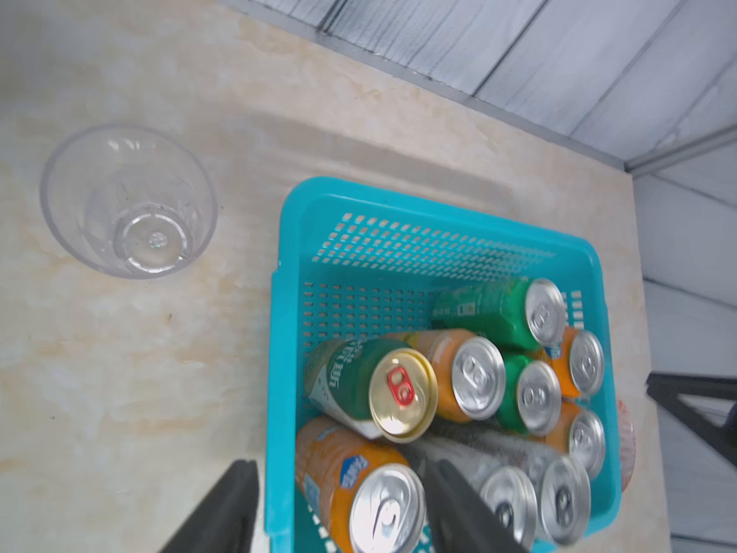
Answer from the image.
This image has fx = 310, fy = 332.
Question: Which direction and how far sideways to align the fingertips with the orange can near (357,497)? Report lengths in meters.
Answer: right 0.015

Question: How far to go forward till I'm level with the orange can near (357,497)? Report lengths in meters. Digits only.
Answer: 0.045

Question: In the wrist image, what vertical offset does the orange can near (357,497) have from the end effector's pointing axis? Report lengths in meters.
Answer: down 0.090

